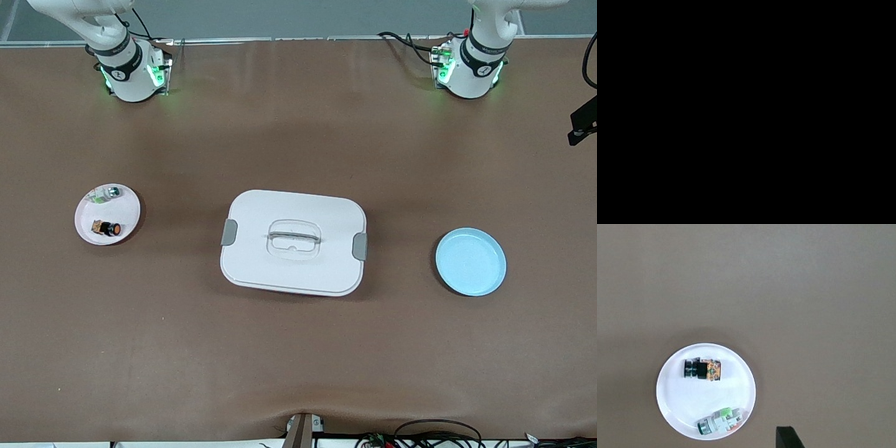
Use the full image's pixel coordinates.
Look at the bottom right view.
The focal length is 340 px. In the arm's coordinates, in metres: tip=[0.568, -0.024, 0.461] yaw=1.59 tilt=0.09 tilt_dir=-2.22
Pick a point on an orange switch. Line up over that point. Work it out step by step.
Orange switch: at (703, 370)
Where the gripper would land: (710, 330)
Error right in the image ≈ -0.010 m
Error up in the image ≈ -0.069 m
Image right, in the arm's axes = (cos(yaw), sin(yaw)) = (cos(1.59), sin(1.59)) = (-0.019, 1.000)
Image up, in the arm's axes = (-sin(yaw), cos(yaw)) = (-1.000, -0.019)
Move = error right * image right + error up * image up = -0.010 * (-0.019, 1.000) + (-0.069) * (-1.000, -0.019) = (0.069, -0.009) m
New position = tip + move = (0.568, -0.024) + (0.069, -0.009) = (0.637, -0.033) m
Length of the move = sqrt(0.069^2 + (-0.009)^2) = 0.070 m
Already lined up (within 0.02 m)? 0.070 >= 0.02, so no
